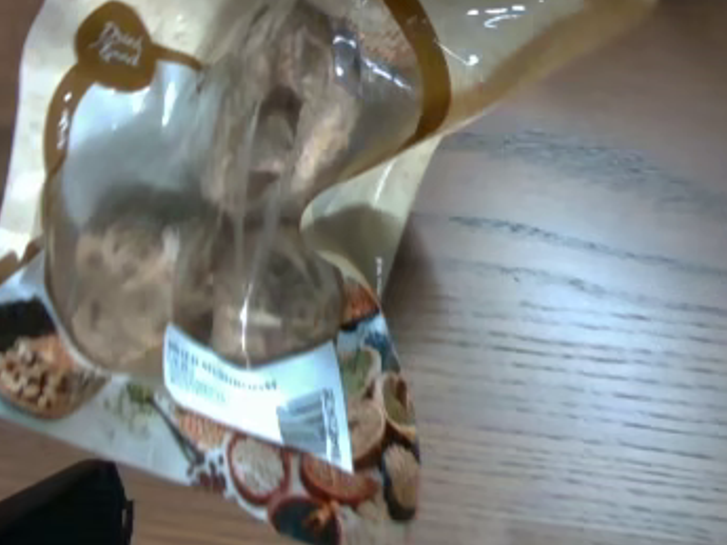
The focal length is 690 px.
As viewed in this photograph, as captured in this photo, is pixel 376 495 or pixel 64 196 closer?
pixel 376 495

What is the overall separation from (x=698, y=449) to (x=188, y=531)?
18.5 centimetres

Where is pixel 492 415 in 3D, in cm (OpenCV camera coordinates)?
(4.2, 4.6, 21.7)

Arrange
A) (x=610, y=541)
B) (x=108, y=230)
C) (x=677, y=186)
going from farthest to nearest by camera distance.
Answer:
(x=610, y=541), (x=108, y=230), (x=677, y=186)

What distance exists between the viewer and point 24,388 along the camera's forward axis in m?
0.222

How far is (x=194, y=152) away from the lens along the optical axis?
0.184 metres

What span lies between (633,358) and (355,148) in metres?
0.108

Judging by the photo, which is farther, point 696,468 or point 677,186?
point 696,468

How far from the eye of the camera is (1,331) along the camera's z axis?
0.222 meters

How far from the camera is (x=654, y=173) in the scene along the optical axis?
0.176 meters

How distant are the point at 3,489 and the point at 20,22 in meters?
0.174

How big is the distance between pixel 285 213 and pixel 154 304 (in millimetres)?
44

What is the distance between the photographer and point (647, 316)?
7.55 inches

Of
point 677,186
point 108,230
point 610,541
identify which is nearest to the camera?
point 677,186

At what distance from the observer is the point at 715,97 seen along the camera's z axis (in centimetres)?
16.5

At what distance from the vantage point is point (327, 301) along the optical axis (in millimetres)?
168

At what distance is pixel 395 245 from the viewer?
0.196 meters

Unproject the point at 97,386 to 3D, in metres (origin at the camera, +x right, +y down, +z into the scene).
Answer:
(-0.077, 0.034, 0.214)

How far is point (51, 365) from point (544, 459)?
0.514 feet

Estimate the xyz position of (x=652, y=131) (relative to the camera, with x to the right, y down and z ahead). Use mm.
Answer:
(76, -37, 172)

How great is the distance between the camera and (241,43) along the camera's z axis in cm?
16.0

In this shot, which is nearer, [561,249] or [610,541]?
[561,249]

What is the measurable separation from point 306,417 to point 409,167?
7.0 cm
